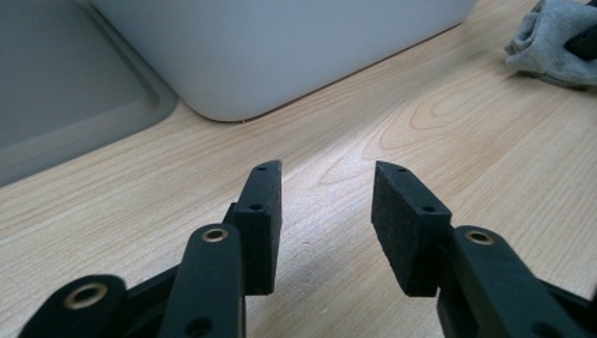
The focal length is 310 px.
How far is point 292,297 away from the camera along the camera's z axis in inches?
4.58

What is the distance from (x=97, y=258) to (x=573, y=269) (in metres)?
0.200

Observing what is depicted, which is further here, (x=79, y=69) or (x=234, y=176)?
(x=79, y=69)

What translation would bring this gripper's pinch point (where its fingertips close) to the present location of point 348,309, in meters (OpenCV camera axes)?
(0.009, 0.045, 0.002)

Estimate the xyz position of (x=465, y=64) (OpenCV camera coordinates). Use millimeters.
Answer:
(135, -85, 245)

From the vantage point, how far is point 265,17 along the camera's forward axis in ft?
0.444

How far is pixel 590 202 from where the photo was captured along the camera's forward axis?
0.523ft

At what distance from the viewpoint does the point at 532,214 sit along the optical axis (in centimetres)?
15.1

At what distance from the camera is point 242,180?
5.94 inches

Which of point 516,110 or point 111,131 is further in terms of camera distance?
point 516,110

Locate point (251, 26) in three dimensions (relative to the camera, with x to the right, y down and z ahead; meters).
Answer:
(-0.021, -0.063, 0.134)

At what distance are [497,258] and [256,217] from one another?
0.052m

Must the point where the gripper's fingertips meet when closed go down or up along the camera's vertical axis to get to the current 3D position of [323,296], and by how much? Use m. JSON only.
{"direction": "down", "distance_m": 0.042}

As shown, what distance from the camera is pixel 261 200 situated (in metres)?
0.078

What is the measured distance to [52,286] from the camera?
112 mm

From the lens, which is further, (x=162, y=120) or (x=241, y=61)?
(x=162, y=120)

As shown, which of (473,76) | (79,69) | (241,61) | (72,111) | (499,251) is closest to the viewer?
(499,251)

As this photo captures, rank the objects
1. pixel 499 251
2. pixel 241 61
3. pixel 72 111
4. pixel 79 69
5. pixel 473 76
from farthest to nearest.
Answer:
1. pixel 473 76
2. pixel 79 69
3. pixel 72 111
4. pixel 241 61
5. pixel 499 251

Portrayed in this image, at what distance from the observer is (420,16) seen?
8.90 inches

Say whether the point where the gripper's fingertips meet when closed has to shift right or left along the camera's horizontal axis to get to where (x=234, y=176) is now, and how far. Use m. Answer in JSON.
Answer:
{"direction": "left", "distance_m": 0.041}

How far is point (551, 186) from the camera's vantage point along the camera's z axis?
0.164 m

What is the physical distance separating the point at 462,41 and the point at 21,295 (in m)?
0.336

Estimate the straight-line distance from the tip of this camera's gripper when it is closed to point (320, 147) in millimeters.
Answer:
60

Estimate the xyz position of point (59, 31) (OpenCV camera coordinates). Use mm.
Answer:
(-173, -100, 219)

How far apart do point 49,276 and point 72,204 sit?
0.107 feet

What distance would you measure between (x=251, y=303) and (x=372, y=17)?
0.174 metres

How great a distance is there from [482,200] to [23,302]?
7.83 inches
